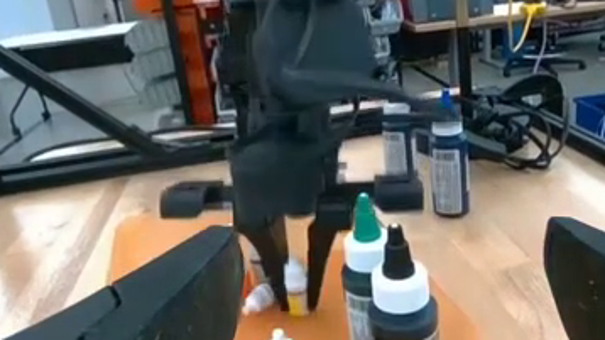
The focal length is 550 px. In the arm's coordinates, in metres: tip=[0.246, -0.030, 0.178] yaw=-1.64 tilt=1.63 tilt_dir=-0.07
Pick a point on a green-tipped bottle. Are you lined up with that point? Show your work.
Green-tipped bottle: pixel (365, 241)
Going straight down, the gripper lands: below the image
Error right in the image ≈ -0.009 m
Error up in the image ≈ 0.150 m
Image right, in the arm's axes = (cos(yaw), sin(yaw)) = (cos(-1.64), sin(-1.64)) = (-0.069, -0.998)
Image up, in the arm's axes = (-sin(yaw), cos(yaw)) = (0.998, -0.069)
Move = error right · image right + error up · image up = -0.009 · (-0.069, -0.998) + 0.150 · (0.998, -0.069) = (0.150, -0.001) m
New position = tip + move = (0.246, -0.030) + (0.150, -0.001) = (0.396, -0.031) m
Length of the move = √(0.150² + (-0.001)²) = 0.150 m
Lined up (within 0.02 m)? 0.150 ≥ 0.02, so no
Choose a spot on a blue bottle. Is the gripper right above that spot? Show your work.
Blue bottle: pixel (448, 149)
Going straight down, the gripper lands: below the image
Error right in the image ≈ 0.070 m
Error up in the image ≈ 0.371 m
Image right, in the arm's axes = (cos(yaw), sin(yaw)) = (cos(-1.64), sin(-1.64)) = (-0.069, -0.998)
Image up, in the arm's axes = (-sin(yaw), cos(yaw)) = (0.998, -0.069)
Move = error right · image right + error up · image up = 0.070 · (-0.069, -0.998) + 0.371 · (0.998, -0.069) = (0.365, -0.095) m
New position = tip + move = (0.246, -0.030) + (0.365, -0.095) = (0.611, -0.125) m
Length of the move = √(0.365² + (-0.095)²) = 0.377 m
Lined up (within 0.02 m)? 0.377 ≥ 0.02, so no
